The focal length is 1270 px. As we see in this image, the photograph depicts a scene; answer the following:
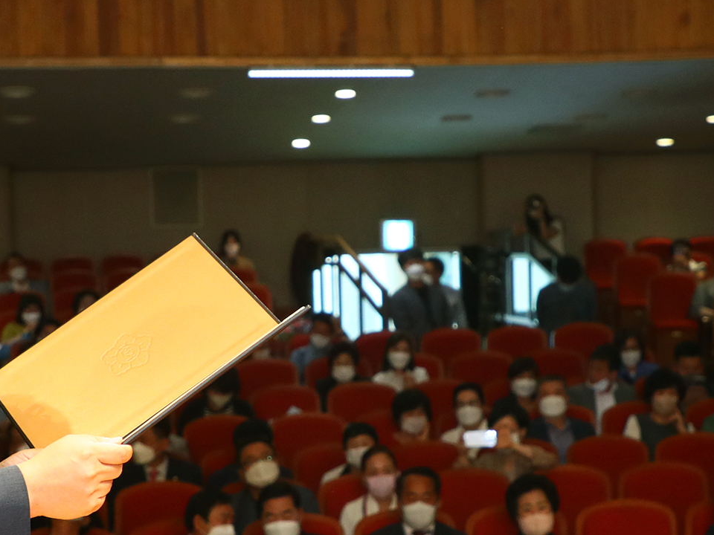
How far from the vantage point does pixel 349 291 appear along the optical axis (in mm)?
12592

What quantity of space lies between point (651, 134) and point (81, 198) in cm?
601

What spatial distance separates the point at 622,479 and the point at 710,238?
296 inches

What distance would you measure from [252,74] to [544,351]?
265 centimetres

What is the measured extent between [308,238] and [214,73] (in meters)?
4.83

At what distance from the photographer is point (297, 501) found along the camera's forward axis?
515 centimetres

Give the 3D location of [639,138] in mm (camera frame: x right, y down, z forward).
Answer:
(2793, -1267, 12683)

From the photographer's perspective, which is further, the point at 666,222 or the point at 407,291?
the point at 666,222

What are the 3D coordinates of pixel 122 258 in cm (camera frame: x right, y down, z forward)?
(-229, -9, 1240)

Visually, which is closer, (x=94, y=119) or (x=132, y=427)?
(x=132, y=427)

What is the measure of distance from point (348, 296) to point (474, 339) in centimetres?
359

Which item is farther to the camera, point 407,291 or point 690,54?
point 407,291

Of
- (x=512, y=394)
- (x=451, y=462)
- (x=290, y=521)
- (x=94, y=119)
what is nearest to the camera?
(x=290, y=521)

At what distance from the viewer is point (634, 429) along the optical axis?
6.91 meters

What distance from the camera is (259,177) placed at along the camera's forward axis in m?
13.9

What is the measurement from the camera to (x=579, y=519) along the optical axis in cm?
502

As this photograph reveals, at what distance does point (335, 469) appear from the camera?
20.0ft

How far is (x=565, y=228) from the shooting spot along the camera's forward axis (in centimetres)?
1351

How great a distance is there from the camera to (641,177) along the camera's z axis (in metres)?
14.0

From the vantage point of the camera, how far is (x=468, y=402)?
6.90 metres

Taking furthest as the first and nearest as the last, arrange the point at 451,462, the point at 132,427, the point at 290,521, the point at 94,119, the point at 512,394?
the point at 94,119 → the point at 512,394 → the point at 451,462 → the point at 290,521 → the point at 132,427

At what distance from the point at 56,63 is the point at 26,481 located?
21.7ft

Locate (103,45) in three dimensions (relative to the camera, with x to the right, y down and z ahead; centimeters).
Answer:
(-151, -131, 766)
